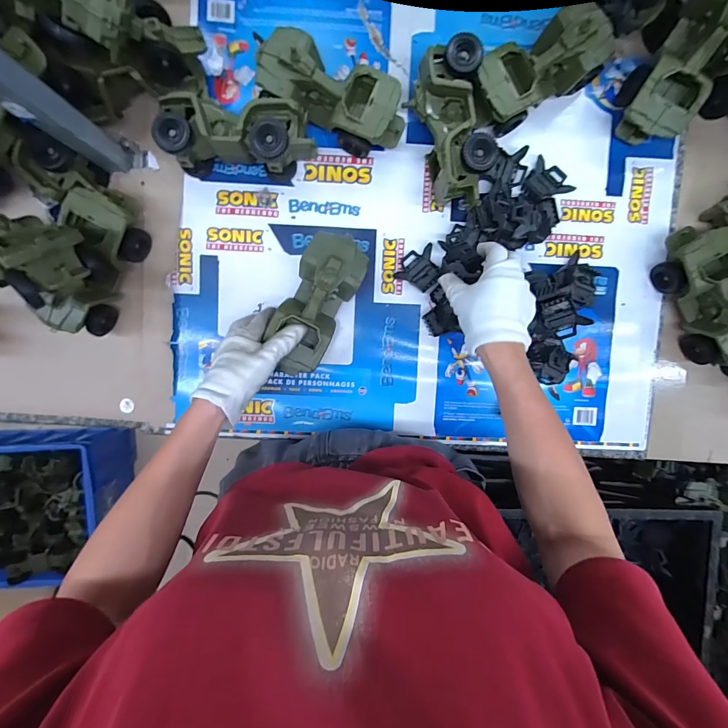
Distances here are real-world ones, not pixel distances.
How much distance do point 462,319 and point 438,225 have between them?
0.16 m

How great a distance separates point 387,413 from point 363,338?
0.379ft

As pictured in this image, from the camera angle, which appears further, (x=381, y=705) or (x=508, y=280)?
(x=508, y=280)

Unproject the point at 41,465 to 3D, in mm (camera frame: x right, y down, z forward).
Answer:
(-889, 281, 1009)

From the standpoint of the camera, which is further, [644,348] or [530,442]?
[644,348]

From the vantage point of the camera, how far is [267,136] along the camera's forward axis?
433 mm

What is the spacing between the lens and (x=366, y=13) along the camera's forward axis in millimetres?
492

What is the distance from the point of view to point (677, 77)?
44.8cm

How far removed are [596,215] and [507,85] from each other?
0.713 feet

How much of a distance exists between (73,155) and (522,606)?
25.19 inches

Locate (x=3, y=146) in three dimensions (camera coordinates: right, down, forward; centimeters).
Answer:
(-42.2, -25.5, 42.9)

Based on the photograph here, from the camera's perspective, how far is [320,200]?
51.5cm

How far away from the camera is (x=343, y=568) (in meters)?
0.21

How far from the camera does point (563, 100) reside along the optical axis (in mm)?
532

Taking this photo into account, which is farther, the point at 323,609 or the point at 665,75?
the point at 665,75

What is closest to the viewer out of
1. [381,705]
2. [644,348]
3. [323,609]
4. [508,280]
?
[381,705]

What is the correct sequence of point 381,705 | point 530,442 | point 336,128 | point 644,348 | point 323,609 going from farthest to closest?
point 644,348 > point 336,128 > point 530,442 > point 323,609 > point 381,705

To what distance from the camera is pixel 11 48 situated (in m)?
0.38

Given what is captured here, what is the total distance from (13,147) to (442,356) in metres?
0.59

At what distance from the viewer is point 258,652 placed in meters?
0.17

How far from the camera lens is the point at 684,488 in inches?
30.25

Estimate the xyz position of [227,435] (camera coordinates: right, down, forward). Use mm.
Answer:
(-199, 105, 535)

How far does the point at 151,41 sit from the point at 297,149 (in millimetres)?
189
